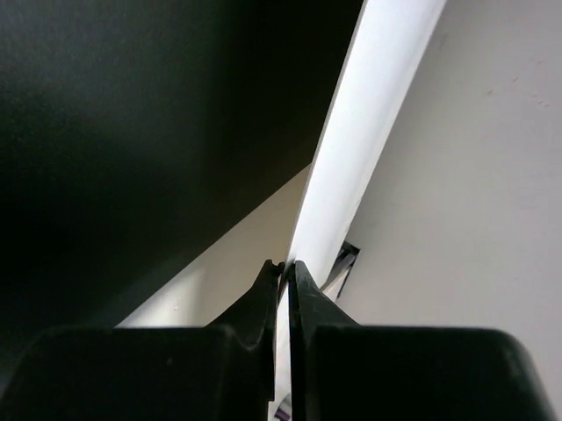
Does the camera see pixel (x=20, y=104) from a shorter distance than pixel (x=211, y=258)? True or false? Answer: true
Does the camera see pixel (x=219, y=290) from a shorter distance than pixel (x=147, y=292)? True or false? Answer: false
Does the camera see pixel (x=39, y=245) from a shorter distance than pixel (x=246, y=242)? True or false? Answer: true
